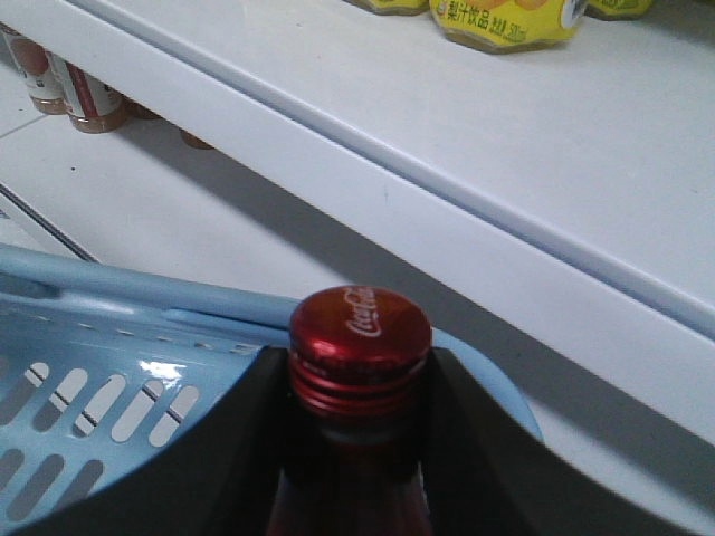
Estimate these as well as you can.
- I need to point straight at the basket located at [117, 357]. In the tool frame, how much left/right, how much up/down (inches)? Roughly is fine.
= 5 to the left, 3 down
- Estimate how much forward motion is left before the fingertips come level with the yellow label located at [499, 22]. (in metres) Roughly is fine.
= 0.16
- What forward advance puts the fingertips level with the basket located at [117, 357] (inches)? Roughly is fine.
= 5
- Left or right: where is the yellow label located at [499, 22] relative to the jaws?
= right
